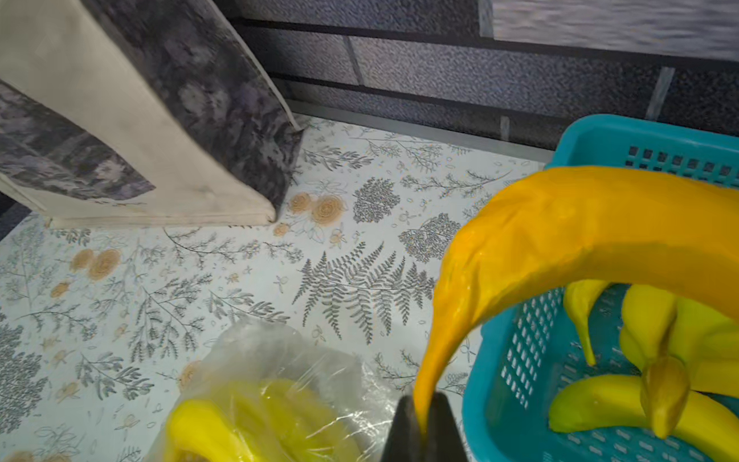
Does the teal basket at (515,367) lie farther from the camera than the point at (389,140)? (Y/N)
N
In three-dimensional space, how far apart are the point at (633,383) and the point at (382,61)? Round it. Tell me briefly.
Just about 41 cm.
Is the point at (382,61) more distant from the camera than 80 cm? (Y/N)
N
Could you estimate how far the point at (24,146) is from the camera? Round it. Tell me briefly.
Depth: 38 cm.
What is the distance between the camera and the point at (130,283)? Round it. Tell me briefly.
Looks like 50 cm.
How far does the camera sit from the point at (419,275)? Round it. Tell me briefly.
The point at (419,275) sits about 39 cm away.
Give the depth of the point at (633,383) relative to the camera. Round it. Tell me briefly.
Around 26 cm.
